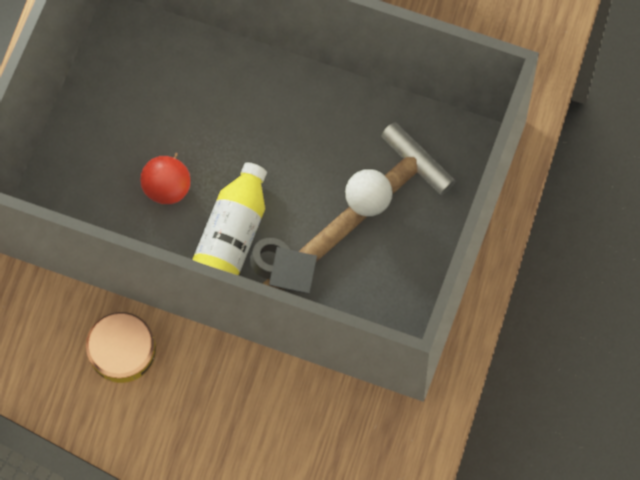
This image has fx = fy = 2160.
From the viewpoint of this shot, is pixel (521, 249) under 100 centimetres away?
nope
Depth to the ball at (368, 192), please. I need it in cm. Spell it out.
two hundred seventy centimetres
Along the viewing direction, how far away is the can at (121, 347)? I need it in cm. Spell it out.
two hundred sixty-nine centimetres
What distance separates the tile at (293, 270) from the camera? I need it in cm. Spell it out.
two hundred seventy centimetres
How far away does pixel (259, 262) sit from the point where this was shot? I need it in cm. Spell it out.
two hundred seventy centimetres
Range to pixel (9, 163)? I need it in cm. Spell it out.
two hundred seventy-two centimetres
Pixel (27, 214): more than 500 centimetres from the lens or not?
nope
